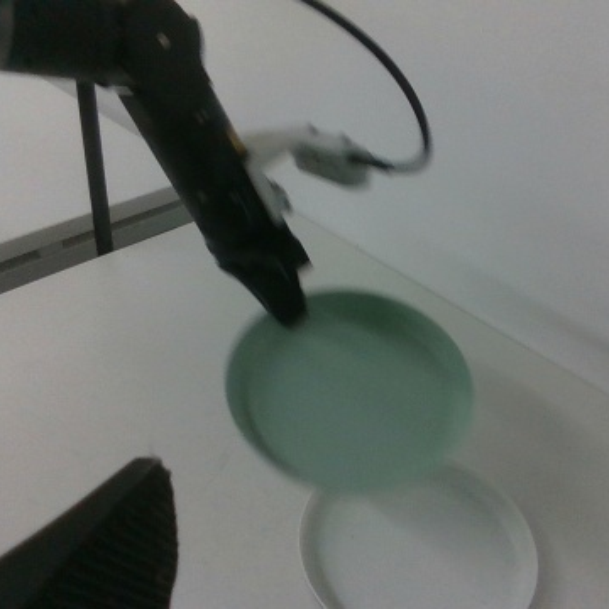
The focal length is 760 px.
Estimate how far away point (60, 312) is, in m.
0.807
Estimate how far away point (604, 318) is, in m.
0.732
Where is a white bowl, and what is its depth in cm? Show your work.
Location: (418, 545)
Opposite edges: (301, 537), (532, 537)
Span in the image = 532 - 301 = 231 px
True span ≈ 17.8 cm
Depth = focal length * true span / span in the image = 760 * 17.8 / 231 = 58.6 cm
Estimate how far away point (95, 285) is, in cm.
84.8
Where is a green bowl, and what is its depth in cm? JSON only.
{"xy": [356, 391], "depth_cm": 56.8}
